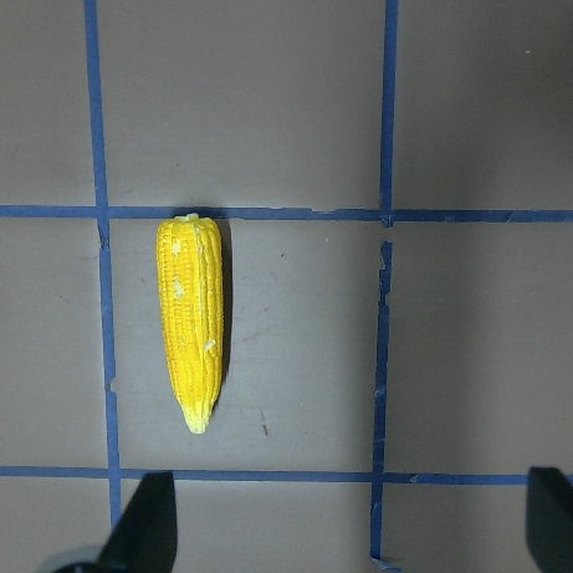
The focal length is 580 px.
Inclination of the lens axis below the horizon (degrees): 75
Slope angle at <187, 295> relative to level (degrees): 3
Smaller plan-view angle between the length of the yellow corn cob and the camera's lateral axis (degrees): 87
